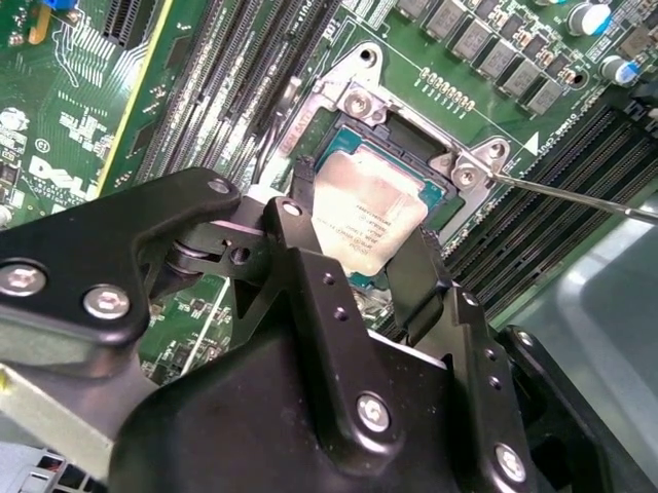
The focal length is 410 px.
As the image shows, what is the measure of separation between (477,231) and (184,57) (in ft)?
0.400

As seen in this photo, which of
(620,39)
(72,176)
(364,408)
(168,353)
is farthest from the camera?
(168,353)

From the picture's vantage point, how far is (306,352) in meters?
0.072

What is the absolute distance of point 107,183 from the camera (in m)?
0.122

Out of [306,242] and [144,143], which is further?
[144,143]

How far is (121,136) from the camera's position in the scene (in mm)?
111

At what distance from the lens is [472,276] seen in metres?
0.172

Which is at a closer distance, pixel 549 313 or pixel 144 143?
pixel 144 143

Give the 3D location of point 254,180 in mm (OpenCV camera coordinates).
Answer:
(-27, -24, 151)

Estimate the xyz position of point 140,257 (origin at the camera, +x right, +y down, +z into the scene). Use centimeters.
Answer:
(-3.5, 0.2, 7.6)

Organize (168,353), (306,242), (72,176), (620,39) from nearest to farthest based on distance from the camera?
(306,242), (620,39), (72,176), (168,353)

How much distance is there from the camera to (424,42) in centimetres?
12.7

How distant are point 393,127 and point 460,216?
44 millimetres

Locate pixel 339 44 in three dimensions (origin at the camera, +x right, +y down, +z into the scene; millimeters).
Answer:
(4, -63, 127)

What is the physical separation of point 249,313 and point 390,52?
91 mm

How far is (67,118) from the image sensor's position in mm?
141

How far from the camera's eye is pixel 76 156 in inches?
5.85

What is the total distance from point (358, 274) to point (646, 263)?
0.350 feet

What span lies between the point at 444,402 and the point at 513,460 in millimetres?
17

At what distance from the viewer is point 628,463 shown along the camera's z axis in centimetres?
8.3

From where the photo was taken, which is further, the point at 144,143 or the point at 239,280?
the point at 144,143

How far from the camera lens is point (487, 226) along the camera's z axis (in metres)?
0.160
